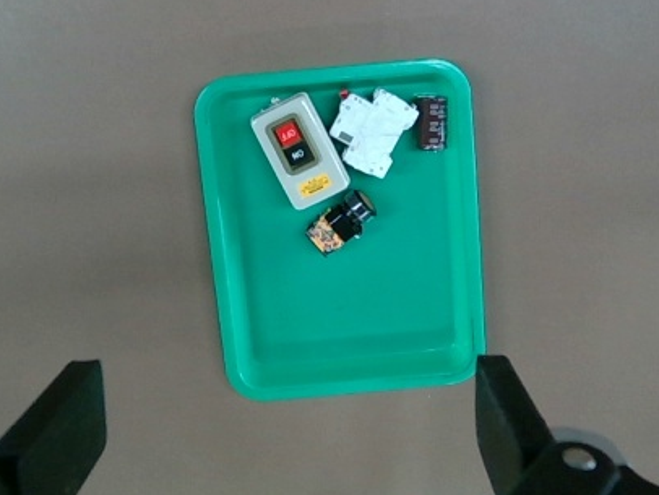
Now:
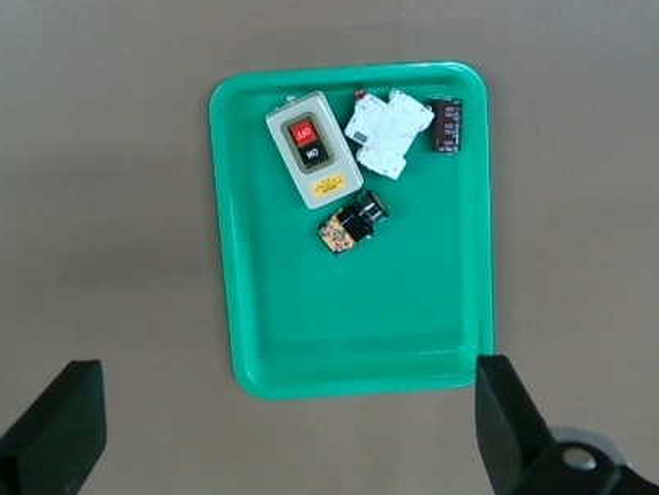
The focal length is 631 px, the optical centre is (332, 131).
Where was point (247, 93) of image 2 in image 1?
[232, 96]
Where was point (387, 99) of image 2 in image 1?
[371, 99]
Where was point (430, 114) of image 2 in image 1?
[415, 112]
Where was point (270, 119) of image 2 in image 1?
[255, 121]
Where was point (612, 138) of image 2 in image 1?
[599, 132]
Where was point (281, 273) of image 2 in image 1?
[272, 275]
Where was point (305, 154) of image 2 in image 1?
[291, 156]
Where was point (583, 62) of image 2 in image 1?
[567, 56]
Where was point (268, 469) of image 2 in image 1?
[265, 471]
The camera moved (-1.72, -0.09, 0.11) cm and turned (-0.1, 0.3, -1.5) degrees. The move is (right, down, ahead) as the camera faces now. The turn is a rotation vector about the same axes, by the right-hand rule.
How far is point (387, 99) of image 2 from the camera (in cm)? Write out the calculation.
In image 1: (371, 99)
Lens distortion: small
Corrected for the turn = (371, 99) rotated by (0.1, -0.3, 1.5) degrees = (369, 99)
Shift in x = 369 - 387 = -18 px
Pixels from centre = 369 - 332 = 37 px
Depth = (focal length × move right - pixels from centre × move ahead) / shift = (631 × (-1.72) - 37 × 0.11) / (-18) = (-1085.32 - 4.07) / (-18) = -1089.39 / (-18) = 60.5 cm
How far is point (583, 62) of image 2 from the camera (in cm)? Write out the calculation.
In image 1: (567, 56)
Lens distortion: small
Corrected for the turn = (567, 56) rotated by (0.1, -0.3, 1.5) degrees = (565, 61)
Shift in x = 565 - 583 = -18 px
Pixels from centre = 565 - 332 = 233 px
Depth = (focal length × move right - pixels from centre × move ahead) / shift = (631 × (-1.72) - 233 × 0.11) / (-18) = (-1085.32 - 25.63) / (-18) = -1110.95 / (-18) = 61.7 cm
